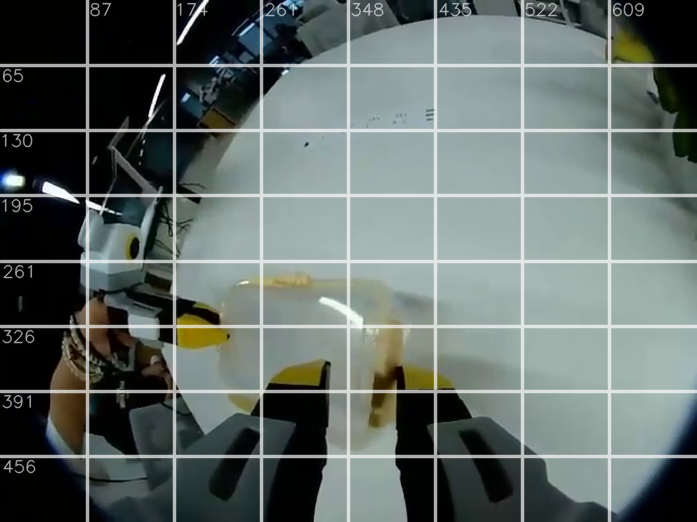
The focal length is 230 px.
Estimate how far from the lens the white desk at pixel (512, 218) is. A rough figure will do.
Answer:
About 0.16 meters from the camera.
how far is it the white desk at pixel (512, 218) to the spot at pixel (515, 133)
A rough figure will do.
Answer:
That's roughly 0.11 meters.
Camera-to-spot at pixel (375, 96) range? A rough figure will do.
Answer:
Around 0.31 meters.
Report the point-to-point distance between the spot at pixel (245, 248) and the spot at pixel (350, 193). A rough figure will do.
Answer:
Roughly 0.20 meters in a straight line.
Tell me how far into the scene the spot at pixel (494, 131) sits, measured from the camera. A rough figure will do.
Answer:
The spot at pixel (494, 131) sits about 0.19 meters away.
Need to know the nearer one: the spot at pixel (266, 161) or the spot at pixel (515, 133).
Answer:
The nearer one is the spot at pixel (515, 133).
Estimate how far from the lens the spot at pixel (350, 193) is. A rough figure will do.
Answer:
Maybe 0.26 meters.
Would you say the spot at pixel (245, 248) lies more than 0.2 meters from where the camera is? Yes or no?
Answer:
Yes.
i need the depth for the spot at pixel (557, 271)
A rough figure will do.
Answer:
0.13 meters or so.
